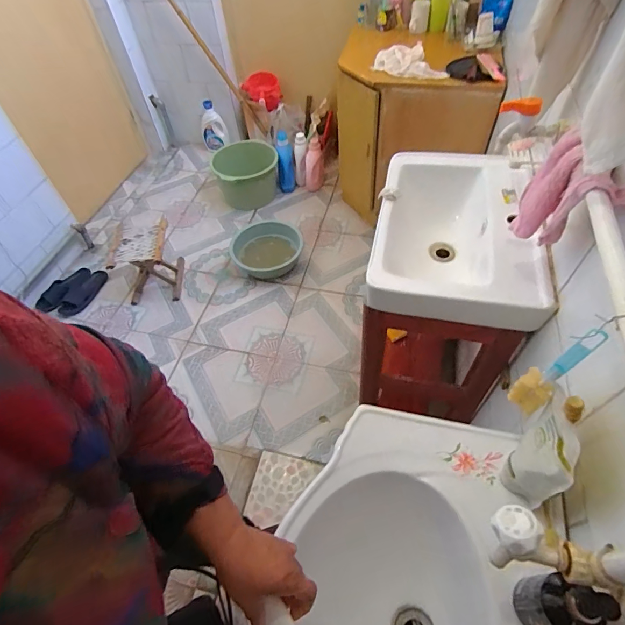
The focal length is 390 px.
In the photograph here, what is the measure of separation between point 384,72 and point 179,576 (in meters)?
1.840

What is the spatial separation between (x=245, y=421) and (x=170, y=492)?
1060 millimetres

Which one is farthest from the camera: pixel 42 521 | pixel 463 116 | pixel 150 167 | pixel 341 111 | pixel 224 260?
pixel 150 167

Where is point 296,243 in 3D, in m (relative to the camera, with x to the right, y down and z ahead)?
(-0.077, -0.327, 1.827)

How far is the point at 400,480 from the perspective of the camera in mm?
634

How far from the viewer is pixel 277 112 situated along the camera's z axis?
7.135 ft

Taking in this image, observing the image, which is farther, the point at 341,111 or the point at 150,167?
the point at 150,167

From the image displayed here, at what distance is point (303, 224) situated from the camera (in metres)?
2.039

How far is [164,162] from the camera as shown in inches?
96.09

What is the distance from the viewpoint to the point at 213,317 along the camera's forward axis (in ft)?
5.645

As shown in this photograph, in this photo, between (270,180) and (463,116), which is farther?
(270,180)

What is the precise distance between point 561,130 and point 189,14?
227.1cm

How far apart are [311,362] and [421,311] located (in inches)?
32.15

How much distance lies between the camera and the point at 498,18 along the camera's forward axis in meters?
1.530

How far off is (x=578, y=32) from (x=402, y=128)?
0.926m

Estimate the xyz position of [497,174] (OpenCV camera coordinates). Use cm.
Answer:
(44.8, -33.4, 93.6)

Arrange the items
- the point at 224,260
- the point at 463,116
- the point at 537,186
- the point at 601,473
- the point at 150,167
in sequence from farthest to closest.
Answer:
the point at 150,167 → the point at 224,260 → the point at 463,116 → the point at 537,186 → the point at 601,473

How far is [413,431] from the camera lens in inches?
26.04

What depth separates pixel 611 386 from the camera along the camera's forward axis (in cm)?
51.2

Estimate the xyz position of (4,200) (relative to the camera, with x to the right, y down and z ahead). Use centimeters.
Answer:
(-128.4, -46.5, 161.1)

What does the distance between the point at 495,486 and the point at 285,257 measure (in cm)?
134.9

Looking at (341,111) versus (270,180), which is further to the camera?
(270,180)

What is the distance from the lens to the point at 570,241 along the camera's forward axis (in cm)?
75.1
